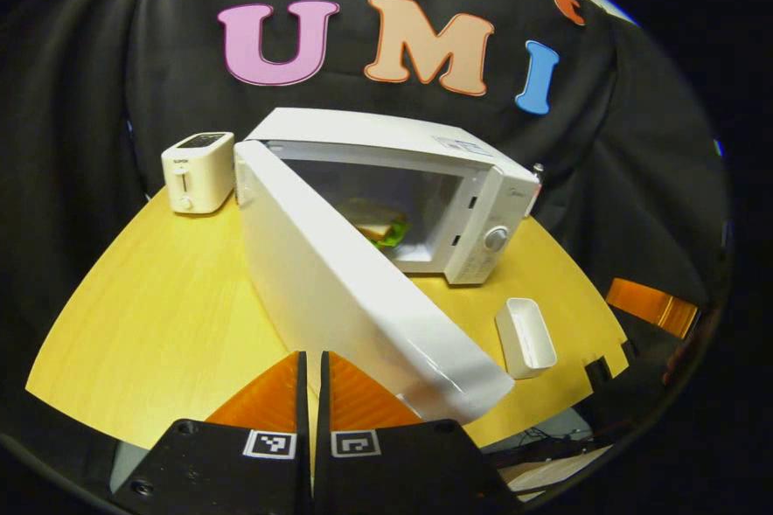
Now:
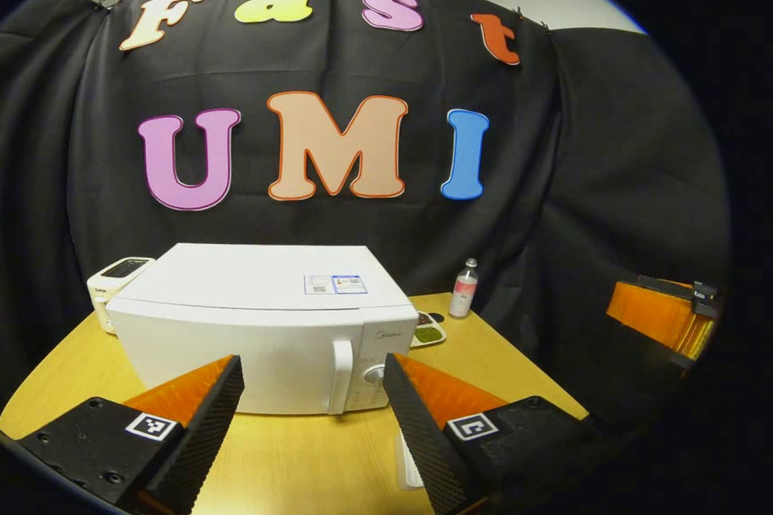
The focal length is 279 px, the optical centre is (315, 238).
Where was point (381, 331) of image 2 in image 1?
[513, 189]
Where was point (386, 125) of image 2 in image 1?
[475, 38]
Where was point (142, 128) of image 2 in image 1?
[222, 15]
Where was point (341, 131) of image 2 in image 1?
[436, 33]
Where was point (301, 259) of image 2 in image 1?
[416, 128]
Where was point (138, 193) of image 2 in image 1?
[213, 74]
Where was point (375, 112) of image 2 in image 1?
[466, 26]
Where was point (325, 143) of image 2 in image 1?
[421, 40]
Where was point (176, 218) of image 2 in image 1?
[255, 94]
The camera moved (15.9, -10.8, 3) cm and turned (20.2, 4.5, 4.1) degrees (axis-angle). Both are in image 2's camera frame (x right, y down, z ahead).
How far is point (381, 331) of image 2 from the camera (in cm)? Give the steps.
Same point in image 1: (513, 189)
Lens distortion: too large to triangulate
Depth ≈ 30.9 cm
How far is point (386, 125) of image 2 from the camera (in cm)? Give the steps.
Same point in image 1: (475, 38)
Lens distortion: too large to triangulate
Depth ≈ 63.1 cm
